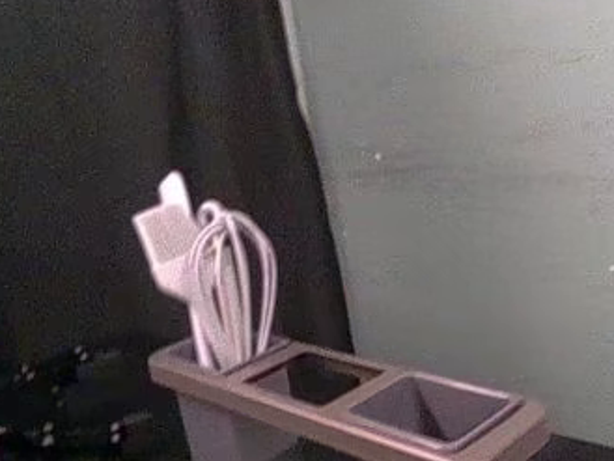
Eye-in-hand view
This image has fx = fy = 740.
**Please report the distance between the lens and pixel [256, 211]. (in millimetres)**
Close to 1061mm.

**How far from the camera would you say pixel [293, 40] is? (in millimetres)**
It's roughly 1043mm from the lens.

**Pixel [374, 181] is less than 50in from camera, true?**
yep

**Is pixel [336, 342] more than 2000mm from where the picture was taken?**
nope

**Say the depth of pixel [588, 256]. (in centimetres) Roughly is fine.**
The depth is 83cm.

